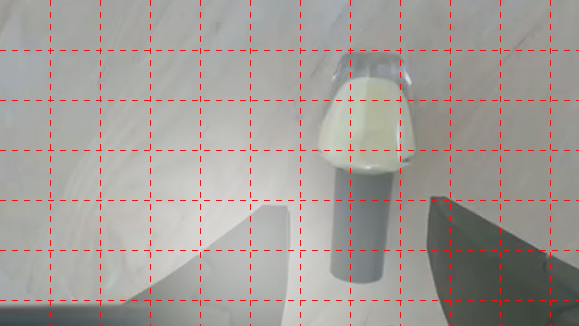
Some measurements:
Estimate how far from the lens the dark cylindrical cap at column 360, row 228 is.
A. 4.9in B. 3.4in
A
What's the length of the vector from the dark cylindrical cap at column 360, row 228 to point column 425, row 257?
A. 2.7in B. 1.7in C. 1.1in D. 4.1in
C
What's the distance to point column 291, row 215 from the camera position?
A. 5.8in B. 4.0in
A
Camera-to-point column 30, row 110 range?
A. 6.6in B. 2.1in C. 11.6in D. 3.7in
A
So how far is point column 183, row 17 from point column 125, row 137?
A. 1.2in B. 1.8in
B
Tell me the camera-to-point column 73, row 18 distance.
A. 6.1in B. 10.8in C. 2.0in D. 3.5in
A
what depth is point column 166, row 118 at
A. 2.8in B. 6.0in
B
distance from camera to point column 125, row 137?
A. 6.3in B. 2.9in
A
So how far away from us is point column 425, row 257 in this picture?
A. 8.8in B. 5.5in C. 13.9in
B
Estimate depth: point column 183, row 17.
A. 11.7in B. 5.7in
B
